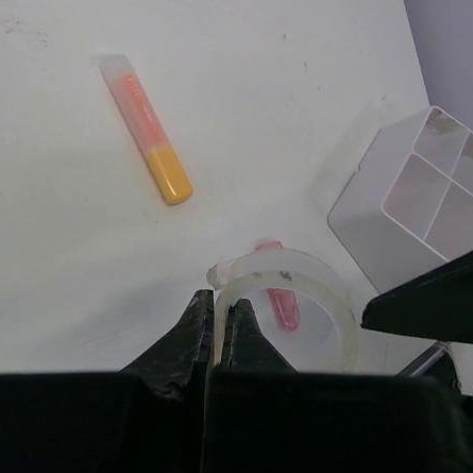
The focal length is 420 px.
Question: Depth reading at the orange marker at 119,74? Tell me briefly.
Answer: Depth: 30.9 cm.

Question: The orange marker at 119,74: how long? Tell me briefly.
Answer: About 12.2 cm.

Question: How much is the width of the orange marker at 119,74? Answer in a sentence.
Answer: I'd put it at 2.2 cm.

